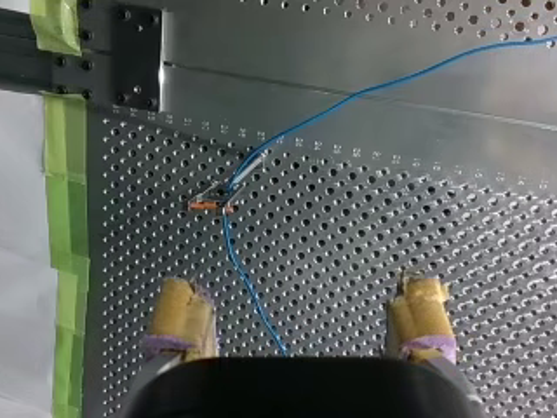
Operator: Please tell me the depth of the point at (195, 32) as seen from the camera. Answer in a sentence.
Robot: It's about 523 mm away.
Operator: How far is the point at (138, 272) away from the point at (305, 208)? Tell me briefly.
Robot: Roughly 222 mm in a straight line.
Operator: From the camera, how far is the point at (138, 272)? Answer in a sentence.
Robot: I'd say 628 mm.
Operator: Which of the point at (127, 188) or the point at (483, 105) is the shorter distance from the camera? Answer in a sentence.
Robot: The point at (483, 105) is nearer the lens.
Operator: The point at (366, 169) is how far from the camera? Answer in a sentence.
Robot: It's 531 mm away.
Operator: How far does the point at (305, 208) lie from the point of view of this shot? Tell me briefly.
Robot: 557 mm, roughly.
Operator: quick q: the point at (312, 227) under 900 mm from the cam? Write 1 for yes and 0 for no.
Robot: 1
